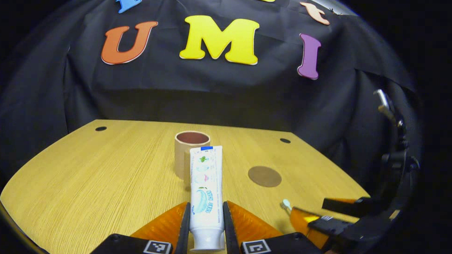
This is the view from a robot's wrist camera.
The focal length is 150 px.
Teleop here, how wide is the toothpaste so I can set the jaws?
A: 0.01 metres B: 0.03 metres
B
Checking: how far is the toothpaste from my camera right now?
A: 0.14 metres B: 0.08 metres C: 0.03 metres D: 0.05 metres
A
